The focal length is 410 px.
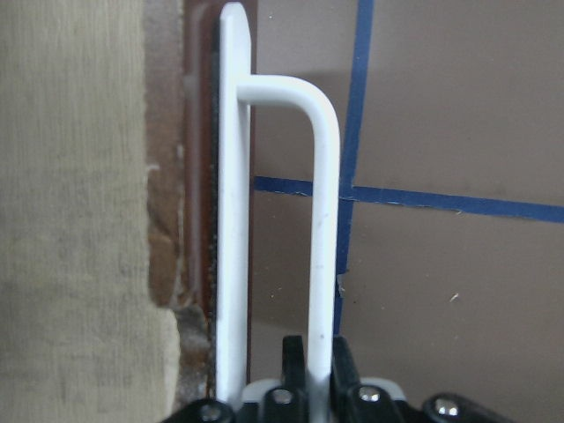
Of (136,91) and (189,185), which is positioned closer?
(189,185)

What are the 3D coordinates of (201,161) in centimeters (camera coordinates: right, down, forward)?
(-3.2, -1.7, 15.1)

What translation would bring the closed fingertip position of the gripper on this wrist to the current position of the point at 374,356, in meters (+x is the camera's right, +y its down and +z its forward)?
(0.048, 0.039, 0.113)

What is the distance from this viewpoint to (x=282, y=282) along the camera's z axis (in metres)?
0.28

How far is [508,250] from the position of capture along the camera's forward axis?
0.25 metres

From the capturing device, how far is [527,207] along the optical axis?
24.3 cm

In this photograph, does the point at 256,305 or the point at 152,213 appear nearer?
the point at 152,213

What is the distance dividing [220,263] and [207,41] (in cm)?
8.1

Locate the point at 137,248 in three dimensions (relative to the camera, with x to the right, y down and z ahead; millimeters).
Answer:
(-71, 19, 195)

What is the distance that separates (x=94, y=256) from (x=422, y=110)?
0.20 meters

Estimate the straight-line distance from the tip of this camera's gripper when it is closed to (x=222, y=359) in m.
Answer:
0.04

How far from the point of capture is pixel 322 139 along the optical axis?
0.448ft

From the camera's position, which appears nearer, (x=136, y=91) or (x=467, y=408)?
(x=467, y=408)

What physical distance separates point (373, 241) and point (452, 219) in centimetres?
5.1

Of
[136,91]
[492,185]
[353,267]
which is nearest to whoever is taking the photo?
[136,91]

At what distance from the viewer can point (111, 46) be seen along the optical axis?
0.596ft

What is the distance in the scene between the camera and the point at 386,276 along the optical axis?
267 mm

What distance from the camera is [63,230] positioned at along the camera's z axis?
0.20m

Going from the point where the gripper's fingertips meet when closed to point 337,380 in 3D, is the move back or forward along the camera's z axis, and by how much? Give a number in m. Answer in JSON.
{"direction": "back", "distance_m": 0.034}

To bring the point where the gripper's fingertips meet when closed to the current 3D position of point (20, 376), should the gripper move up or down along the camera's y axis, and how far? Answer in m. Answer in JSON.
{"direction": "down", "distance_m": 0.027}

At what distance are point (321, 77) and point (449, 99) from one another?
0.08 meters

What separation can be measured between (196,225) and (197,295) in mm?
27

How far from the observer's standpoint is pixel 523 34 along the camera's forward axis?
0.23m

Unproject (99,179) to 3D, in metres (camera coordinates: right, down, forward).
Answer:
(-0.090, -0.014, 0.194)

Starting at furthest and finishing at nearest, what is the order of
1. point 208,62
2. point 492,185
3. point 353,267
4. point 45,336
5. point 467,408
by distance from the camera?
1. point 353,267
2. point 492,185
3. point 45,336
4. point 208,62
5. point 467,408

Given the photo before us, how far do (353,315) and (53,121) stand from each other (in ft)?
0.69

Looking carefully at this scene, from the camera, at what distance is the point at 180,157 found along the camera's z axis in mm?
150
